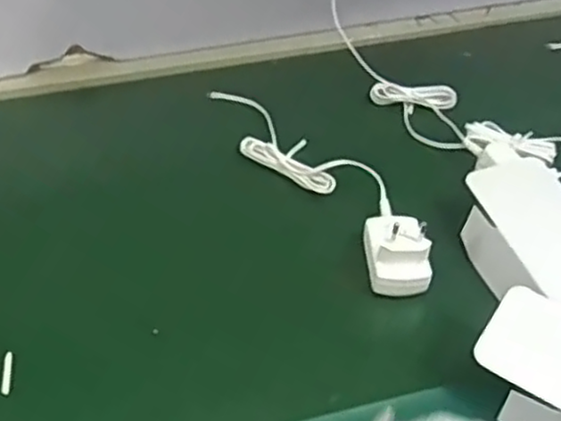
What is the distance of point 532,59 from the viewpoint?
28.49 inches

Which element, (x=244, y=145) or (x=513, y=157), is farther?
(x=244, y=145)

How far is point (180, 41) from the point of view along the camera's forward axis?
0.695m

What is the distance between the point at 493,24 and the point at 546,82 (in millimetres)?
99

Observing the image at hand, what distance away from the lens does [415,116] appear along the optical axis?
0.648 metres

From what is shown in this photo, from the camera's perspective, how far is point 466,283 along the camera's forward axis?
0.508 meters

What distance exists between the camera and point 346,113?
0.650 meters

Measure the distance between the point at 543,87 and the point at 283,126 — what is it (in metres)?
0.268

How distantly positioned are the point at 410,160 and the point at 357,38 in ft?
0.662

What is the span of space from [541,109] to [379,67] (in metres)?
0.162

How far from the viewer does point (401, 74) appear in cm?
71.1

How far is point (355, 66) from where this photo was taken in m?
0.689

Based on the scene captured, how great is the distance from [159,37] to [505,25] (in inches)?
14.35

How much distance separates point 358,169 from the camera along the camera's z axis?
0.561 m

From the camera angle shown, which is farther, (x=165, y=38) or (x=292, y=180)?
(x=165, y=38)

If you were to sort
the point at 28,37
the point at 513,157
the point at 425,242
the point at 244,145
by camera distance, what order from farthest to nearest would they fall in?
the point at 28,37
the point at 244,145
the point at 513,157
the point at 425,242

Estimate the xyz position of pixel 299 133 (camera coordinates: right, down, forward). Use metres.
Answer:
(0.017, -0.068, 0.626)

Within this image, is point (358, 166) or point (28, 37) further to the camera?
point (28, 37)

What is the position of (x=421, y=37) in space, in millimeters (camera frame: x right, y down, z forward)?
(149, -182, 752)

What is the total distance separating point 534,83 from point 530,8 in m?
0.128

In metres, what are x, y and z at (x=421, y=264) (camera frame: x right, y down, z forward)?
(0.098, 0.037, 0.489)

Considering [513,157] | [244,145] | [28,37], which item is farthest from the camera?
[28,37]

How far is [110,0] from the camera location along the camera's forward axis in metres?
0.668
